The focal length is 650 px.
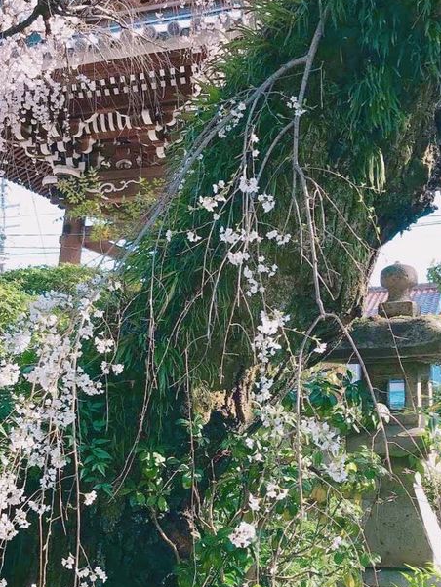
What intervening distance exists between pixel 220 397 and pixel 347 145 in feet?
3.46

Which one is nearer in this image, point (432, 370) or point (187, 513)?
point (187, 513)

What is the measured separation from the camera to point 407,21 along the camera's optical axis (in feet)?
6.59

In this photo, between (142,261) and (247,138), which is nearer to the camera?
(247,138)

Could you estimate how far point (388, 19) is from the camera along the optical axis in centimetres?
202

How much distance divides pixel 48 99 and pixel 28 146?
1.71ft

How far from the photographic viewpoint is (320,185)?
87.5 inches

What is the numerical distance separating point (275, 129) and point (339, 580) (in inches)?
73.7

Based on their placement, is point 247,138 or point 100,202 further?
point 100,202

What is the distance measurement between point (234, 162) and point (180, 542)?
4.67ft

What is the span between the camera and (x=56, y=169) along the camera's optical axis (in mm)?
6119

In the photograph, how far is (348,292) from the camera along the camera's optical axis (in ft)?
7.65

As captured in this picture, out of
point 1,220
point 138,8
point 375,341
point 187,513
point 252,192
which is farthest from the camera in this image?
point 138,8

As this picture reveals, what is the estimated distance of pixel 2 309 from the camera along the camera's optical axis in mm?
5574

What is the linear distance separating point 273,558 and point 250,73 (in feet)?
5.79

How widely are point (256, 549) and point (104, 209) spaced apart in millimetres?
4499

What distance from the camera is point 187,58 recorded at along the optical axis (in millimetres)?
4747

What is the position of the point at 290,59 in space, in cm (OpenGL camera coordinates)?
(24, 82, -223)

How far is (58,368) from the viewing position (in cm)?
203

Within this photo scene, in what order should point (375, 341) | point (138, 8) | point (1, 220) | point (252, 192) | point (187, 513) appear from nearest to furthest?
point (252, 192), point (187, 513), point (375, 341), point (1, 220), point (138, 8)

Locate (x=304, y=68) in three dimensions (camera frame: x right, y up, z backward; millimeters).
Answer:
(283, 756, -2136)

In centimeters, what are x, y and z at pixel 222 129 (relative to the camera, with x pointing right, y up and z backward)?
(1, 56, -218)

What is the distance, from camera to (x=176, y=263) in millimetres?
2394
